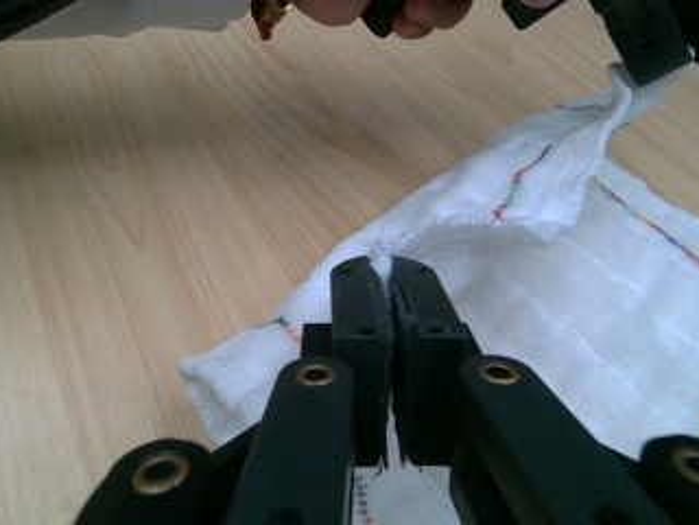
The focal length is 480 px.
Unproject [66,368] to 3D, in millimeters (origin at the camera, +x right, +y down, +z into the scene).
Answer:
(-102, 38, 167)

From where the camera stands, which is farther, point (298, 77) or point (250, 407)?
point (298, 77)

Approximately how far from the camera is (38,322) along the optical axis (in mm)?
176

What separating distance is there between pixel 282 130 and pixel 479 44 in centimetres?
19.2

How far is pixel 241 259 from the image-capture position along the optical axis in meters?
0.209

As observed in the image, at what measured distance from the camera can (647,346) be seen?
0.219m

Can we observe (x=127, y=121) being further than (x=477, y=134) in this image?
No

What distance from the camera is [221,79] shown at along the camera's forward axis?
0.284m

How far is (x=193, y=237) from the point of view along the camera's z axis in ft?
0.693

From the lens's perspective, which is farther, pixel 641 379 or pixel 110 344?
pixel 641 379

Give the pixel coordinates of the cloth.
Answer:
(553, 239)

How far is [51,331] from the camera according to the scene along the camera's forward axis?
0.175m

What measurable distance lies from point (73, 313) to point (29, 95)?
144 millimetres

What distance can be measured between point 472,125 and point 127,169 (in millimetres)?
203

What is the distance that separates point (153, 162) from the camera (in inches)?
9.23

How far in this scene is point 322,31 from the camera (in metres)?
0.337

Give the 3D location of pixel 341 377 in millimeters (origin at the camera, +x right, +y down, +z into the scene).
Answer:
(-1, 17, 69)

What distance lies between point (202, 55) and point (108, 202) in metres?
0.132
